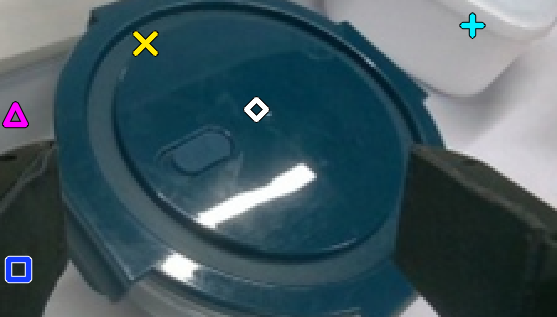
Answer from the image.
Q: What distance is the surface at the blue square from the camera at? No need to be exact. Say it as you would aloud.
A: three inches
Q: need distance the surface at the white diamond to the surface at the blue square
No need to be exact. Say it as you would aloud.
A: five inches
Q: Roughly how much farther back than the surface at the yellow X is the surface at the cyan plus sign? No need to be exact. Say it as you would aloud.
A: four inches
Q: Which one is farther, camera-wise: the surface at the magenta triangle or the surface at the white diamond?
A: the surface at the magenta triangle
